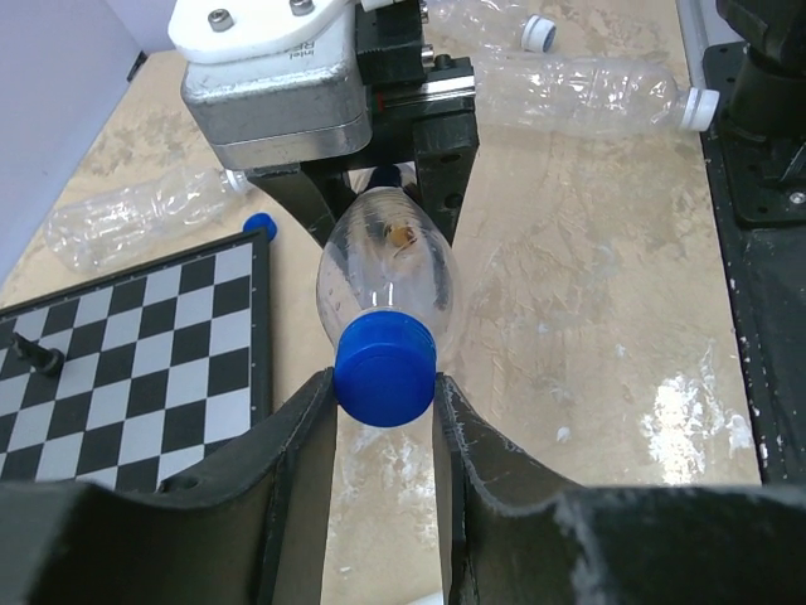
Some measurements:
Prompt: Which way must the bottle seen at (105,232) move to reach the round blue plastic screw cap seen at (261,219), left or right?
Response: right

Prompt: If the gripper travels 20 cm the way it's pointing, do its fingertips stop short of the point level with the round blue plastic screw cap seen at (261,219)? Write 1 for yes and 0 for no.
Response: 1

